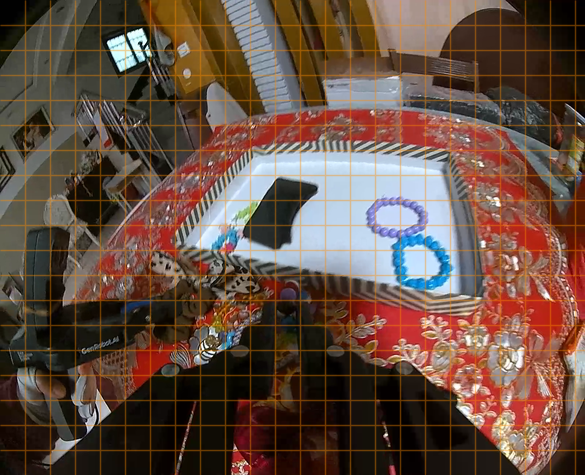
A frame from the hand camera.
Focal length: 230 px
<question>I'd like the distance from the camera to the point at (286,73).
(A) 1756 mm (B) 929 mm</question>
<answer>(B) 929 mm</answer>
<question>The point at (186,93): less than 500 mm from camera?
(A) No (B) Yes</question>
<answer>(A) No</answer>
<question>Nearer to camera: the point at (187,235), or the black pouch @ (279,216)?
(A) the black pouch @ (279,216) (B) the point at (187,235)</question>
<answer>(A) the black pouch @ (279,216)</answer>
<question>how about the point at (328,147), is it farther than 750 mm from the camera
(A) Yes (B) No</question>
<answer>(B) No</answer>
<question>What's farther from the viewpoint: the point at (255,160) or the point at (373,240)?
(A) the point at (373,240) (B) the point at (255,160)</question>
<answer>(B) the point at (255,160)</answer>
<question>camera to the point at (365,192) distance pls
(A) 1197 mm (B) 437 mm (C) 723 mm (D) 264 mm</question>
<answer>(D) 264 mm</answer>
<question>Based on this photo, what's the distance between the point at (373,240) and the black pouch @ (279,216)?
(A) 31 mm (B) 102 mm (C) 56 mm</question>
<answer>(B) 102 mm</answer>
